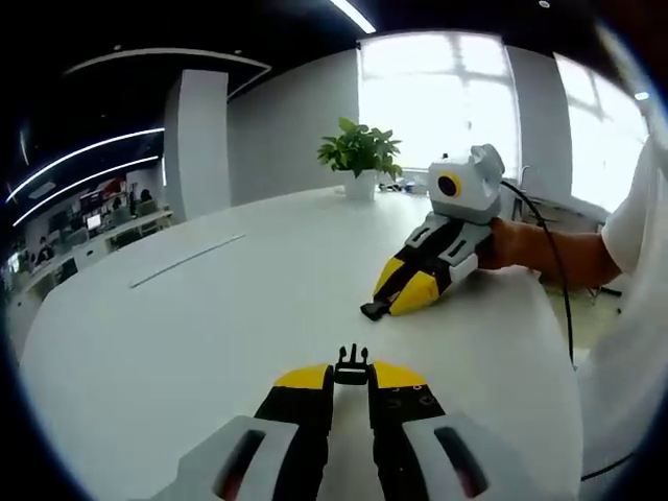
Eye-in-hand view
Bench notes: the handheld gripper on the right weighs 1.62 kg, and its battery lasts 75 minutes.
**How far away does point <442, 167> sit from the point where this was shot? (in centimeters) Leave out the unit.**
19.6

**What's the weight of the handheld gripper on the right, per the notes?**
The notes put it at 1.62 kg.

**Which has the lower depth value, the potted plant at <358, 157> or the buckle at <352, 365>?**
buckle

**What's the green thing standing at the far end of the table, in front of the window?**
a potted plant

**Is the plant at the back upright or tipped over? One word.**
Upright

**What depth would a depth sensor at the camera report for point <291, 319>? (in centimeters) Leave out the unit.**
19.9

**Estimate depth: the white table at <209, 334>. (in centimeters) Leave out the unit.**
17.4

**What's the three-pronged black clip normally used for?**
It's normally used to fasten two straps together.

